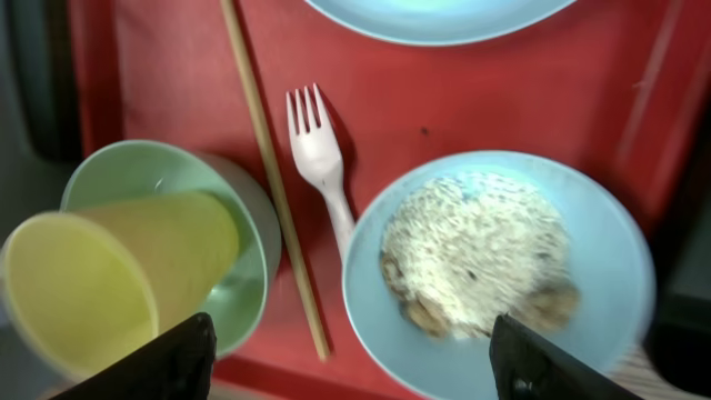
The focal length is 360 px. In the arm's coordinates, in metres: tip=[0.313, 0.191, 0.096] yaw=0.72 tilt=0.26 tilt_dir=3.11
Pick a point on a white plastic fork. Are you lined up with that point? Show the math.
White plastic fork: at (314, 145)
Going straight down, the gripper lands at: (389, 216)
Gap right in the picture ≈ -0.040 m
Gap up in the picture ≈ 0.038 m
Picture right, in the arm's axes = (cos(yaw), sin(yaw)) = (cos(0.72), sin(0.72)) = (0.752, 0.659)
Picture up, in the arm's axes = (-sin(yaw), cos(yaw)) = (-0.659, 0.752)
Move = gap right × picture right + gap up × picture up = -0.040 × (0.752, 0.659) + 0.038 × (-0.659, 0.752) = (-0.055, 0.002) m
Target = tip + move = (0.313, 0.191) + (-0.055, 0.002) = (0.258, 0.193) m
Length of the move = √((-0.055)² + 0.002²) = 0.055 m
Lined up (within 0.02 m)? 0.055 ≥ 0.02, so no
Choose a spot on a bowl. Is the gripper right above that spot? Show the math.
Bowl: at (440, 367)
Going straight down, the gripper lands at: (389, 216)
Gap right in the picture ≈ 0.031 m
Gap up in the picture ≈ -0.077 m
Picture right, in the arm's axes = (cos(yaw), sin(yaw)) = (cos(0.72), sin(0.72)) = (0.752, 0.659)
Picture up, in the arm's axes = (-sin(yaw), cos(yaw)) = (-0.659, 0.752)
Move = gap right × picture right + gap up × picture up = 0.031 × (0.752, 0.659) + (-0.077) × (-0.659, 0.752) = (0.074, -0.037) m
Target = tip + move = (0.313, 0.191) + (0.074, -0.037) = (0.387, 0.154) m
Length of the move = √(0.074² + (-0.037)²) = 0.083 m
Lined up (within 0.02 m)? 0.083 ≥ 0.02, so no
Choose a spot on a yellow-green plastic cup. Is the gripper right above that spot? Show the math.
Yellow-green plastic cup: at (137, 248)
Going straight down, the gripper lands at: (389, 216)
Gap right in the picture ≈ -0.091 m
Gap up in the picture ≈ 0.004 m
Picture right, in the arm's axes = (cos(yaw), sin(yaw)) = (cos(0.72), sin(0.72)) = (0.752, 0.659)
Picture up, in the arm's axes = (-sin(yaw), cos(yaw)) = (-0.659, 0.752)
Move = gap right × picture right + gap up × picture up = -0.091 × (0.752, 0.659) + 0.004 × (-0.659, 0.752) = (-0.071, -0.057) m
Target = tip + move = (0.313, 0.191) + (-0.071, -0.057) = (0.242, 0.134) m
Length of the move = √((-0.071)² + (-0.057)²) = 0.091 m
Lined up (within 0.02 m)? 0.091 ≥ 0.02, so no
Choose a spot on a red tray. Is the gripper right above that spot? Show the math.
Red tray: at (579, 90)
Going straight down, the gripper lands at: (389, 216)
Gap right in the picture ≈ 0.085 m
Gap up in the picture ≈ 0.065 m
Picture right, in the arm's axes = (cos(yaw), sin(yaw)) = (cos(0.72), sin(0.72)) = (0.752, 0.659)
Picture up, in the arm's axes = (-sin(yaw), cos(yaw)) = (-0.659, 0.752)
Move = gap right × picture right + gap up × picture up = 0.085 × (0.752, 0.659) + 0.065 × (-0.659, 0.752) = (0.021, 0.105) m
Target = tip + move = (0.313, 0.191) + (0.021, 0.105) = (0.334, 0.296) m
Length of the move = √(0.021² + 0.105²) = 0.107 m
Lined up (within 0.02 m)? 0.107 ≥ 0.02, so no
